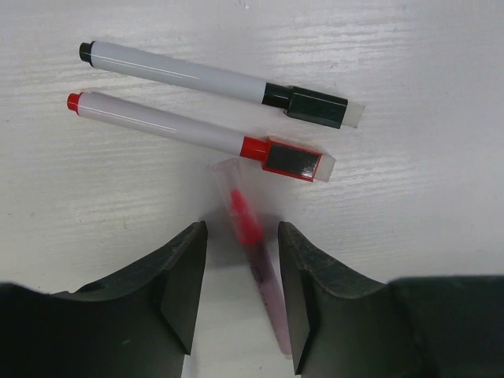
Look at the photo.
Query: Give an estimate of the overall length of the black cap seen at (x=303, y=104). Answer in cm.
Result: 3.2
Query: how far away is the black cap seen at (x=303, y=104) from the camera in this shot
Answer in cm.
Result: 12.0
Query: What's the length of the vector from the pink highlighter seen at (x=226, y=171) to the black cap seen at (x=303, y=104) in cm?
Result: 4.4
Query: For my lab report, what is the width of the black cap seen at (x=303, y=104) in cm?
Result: 1.1
